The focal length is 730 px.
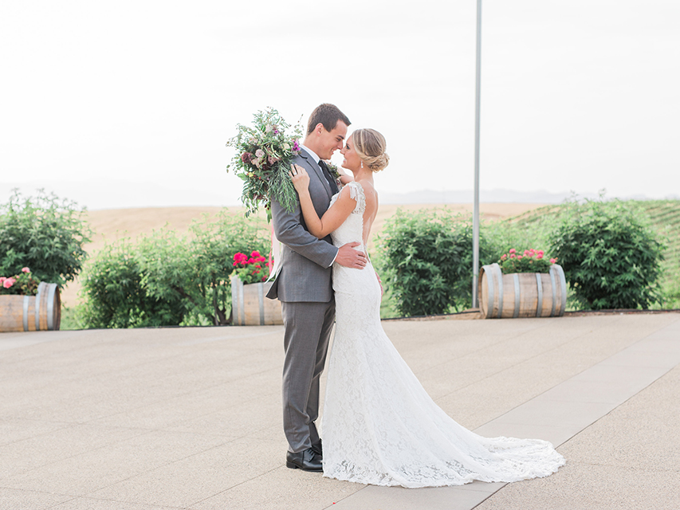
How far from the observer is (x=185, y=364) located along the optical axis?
23.5ft

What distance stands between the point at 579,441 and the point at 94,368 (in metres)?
4.71

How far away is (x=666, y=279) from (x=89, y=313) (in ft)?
50.5

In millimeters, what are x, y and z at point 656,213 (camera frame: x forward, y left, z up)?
(32883, -14134, 1870)

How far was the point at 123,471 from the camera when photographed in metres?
3.81

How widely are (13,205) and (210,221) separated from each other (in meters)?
2.91

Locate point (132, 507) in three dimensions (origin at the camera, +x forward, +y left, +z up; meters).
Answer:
(3.25, 0.92, -1.12)

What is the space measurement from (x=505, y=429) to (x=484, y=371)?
1.97 metres

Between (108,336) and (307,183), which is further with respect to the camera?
(108,336)

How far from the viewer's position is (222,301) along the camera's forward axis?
37.4 feet

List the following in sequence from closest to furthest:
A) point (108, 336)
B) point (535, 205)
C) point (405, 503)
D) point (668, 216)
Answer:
1. point (405, 503)
2. point (108, 336)
3. point (668, 216)
4. point (535, 205)

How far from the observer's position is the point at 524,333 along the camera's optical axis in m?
8.65

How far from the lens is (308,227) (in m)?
3.79

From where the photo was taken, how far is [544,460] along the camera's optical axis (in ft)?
12.3

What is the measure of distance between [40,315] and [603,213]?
8224 mm

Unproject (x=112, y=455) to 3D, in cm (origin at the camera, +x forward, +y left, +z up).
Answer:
(411, 128, -113)

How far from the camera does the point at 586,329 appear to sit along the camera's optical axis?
29.1 ft

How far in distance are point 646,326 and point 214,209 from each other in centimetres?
5332

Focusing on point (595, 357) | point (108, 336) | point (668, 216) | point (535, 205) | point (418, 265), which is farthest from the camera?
point (535, 205)

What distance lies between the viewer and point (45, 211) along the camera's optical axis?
10819mm

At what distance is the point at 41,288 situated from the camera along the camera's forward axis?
9.81 meters

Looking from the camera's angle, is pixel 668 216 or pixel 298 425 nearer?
pixel 298 425
